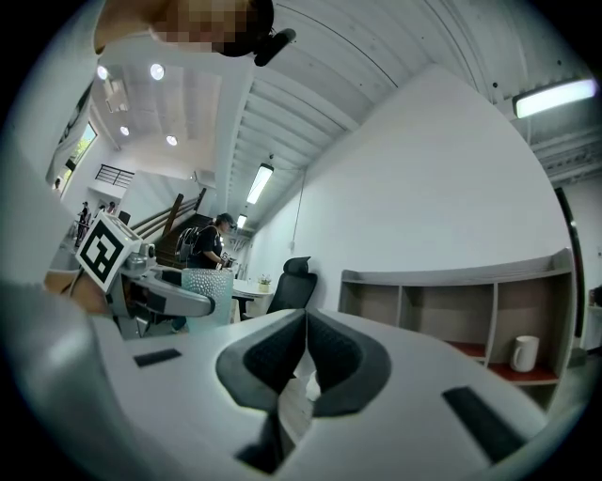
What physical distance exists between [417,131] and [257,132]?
5.709ft

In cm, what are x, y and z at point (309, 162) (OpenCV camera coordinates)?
(7.5, -111.6, 191.4)

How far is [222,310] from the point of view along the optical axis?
0.182 metres

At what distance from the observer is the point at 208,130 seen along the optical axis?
3065 millimetres

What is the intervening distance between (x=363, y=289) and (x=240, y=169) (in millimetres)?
2578

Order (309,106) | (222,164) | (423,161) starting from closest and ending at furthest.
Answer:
1. (423,161)
2. (309,106)
3. (222,164)

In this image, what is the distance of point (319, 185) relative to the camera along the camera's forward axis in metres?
1.502

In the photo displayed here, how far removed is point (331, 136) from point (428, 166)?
4.303 ft

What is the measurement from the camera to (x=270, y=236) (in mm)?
2691

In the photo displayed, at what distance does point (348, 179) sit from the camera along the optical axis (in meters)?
1.085

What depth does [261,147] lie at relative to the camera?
5.788 ft

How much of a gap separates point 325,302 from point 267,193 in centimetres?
255.3

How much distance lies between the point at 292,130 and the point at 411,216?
1.635m

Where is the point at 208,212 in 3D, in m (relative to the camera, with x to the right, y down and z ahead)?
(-3.764, -1.025, 4.901)

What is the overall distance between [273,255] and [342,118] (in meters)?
1.984

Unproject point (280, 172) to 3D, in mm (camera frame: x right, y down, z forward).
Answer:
(-394, -1099, 2203)

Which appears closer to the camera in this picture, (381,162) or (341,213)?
(381,162)

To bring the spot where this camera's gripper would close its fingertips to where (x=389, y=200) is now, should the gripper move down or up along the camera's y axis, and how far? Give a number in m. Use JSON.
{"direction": "up", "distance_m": 0.268}

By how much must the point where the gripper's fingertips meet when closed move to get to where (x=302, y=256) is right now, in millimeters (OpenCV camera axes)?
(-16, 117, 1299)

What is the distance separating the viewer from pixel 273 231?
259.8 centimetres

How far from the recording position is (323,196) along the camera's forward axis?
1.368 metres

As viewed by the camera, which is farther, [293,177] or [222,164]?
[293,177]

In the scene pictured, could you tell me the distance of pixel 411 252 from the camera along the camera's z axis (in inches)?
21.57

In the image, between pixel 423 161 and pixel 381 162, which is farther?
pixel 381 162

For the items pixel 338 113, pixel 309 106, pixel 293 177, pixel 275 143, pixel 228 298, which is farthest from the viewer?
pixel 293 177

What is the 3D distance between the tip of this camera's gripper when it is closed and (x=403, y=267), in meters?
0.648

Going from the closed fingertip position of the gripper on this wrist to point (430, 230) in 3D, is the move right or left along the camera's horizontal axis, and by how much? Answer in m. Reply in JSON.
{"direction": "right", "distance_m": 0.543}
